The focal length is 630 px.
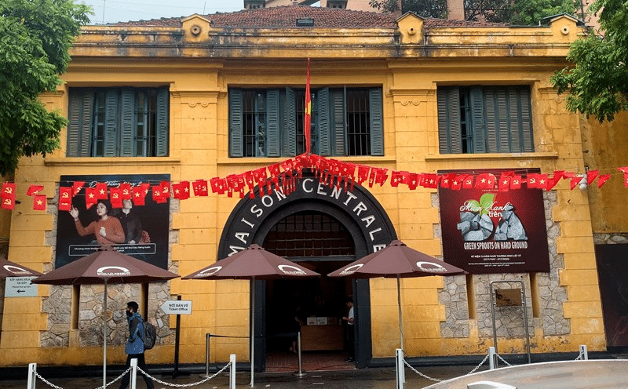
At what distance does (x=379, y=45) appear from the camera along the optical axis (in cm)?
1669

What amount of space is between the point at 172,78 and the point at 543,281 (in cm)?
1088

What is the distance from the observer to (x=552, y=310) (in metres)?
15.9

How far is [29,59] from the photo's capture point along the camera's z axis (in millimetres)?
12508

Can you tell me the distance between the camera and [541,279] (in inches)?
630

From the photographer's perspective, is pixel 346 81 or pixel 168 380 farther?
pixel 346 81

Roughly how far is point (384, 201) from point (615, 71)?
20.1 feet

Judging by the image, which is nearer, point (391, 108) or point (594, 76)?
point (594, 76)

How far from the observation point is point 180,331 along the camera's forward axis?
50.2 ft

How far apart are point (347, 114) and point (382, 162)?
163 cm

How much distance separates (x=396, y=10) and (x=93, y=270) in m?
24.5

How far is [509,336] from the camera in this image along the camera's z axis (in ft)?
51.5

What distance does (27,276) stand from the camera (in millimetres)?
14352

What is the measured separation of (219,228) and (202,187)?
1851 millimetres

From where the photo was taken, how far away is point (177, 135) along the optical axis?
16.3 meters

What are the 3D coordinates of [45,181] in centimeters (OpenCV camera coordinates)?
(-675, -33, 1586)

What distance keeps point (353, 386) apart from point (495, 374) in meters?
9.17

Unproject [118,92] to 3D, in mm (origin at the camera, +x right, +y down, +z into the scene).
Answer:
(-5159, -2688, 16703)

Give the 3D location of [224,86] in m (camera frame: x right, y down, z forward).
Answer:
(-2.38, -2.86, 16.73)

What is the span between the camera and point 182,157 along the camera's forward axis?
16.2 m
